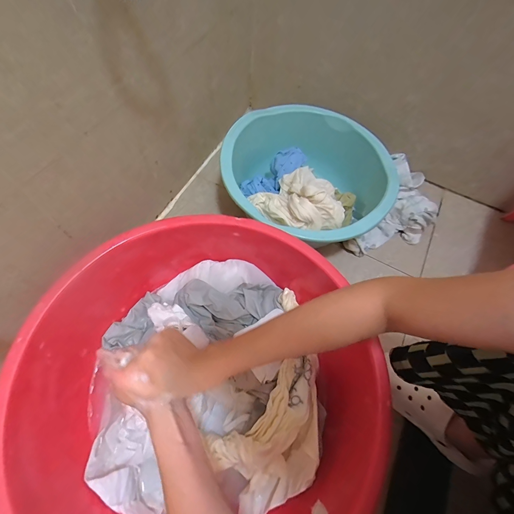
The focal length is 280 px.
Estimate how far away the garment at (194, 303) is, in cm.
54.0
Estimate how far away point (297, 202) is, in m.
0.543
